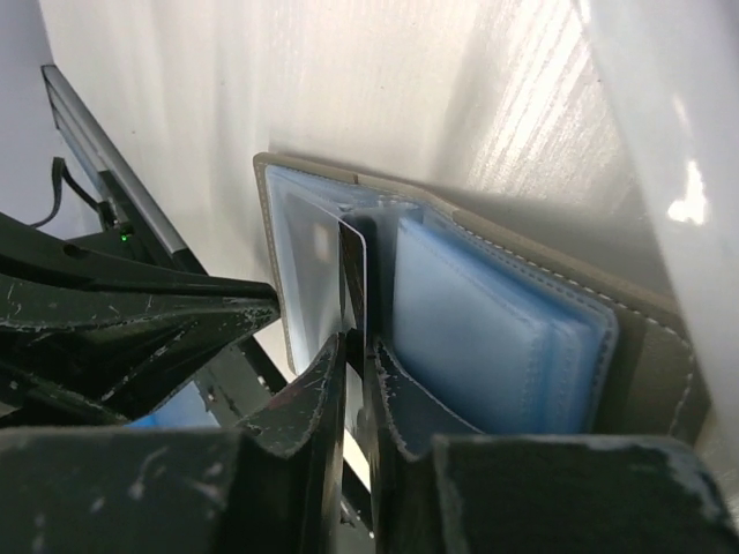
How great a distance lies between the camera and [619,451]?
3.3 centimetres

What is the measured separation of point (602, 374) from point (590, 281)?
0.02 metres

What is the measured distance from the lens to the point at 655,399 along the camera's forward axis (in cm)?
8.4

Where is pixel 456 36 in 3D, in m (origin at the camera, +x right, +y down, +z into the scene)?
(0.019, -0.053, 0.096)

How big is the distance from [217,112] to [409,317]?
0.14 metres

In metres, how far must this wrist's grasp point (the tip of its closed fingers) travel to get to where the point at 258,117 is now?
0.10

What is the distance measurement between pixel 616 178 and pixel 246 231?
0.17 m

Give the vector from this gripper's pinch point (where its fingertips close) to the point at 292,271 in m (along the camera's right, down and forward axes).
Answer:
(-0.026, -0.024, 0.024)

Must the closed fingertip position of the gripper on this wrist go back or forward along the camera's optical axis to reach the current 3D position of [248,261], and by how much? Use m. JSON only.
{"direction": "forward", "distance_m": 0.076}

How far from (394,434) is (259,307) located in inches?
5.33

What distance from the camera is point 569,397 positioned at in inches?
3.24

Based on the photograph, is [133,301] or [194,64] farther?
[194,64]

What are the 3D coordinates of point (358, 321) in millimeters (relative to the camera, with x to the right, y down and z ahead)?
(-3, 12, 131)

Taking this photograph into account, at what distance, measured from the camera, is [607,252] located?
3.37 inches

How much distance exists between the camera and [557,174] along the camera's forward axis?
0.09 m

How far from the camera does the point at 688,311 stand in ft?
0.24

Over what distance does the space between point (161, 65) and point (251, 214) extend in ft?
0.34

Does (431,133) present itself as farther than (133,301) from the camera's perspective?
No

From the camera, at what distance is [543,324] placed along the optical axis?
0.261 ft

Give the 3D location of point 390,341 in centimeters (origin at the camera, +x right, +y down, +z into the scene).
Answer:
(0.6, 1.7, 12.5)

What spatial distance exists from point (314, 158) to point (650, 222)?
0.10m

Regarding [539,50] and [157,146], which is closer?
[539,50]

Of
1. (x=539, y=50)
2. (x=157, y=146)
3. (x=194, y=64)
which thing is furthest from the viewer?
(x=157, y=146)

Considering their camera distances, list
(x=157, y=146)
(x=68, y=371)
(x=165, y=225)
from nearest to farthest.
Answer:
1. (x=68, y=371)
2. (x=157, y=146)
3. (x=165, y=225)

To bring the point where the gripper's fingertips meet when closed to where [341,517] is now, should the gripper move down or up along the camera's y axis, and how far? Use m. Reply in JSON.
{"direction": "down", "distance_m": 0.102}

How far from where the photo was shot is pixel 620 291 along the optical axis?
83 millimetres

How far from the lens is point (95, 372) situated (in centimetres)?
17.8
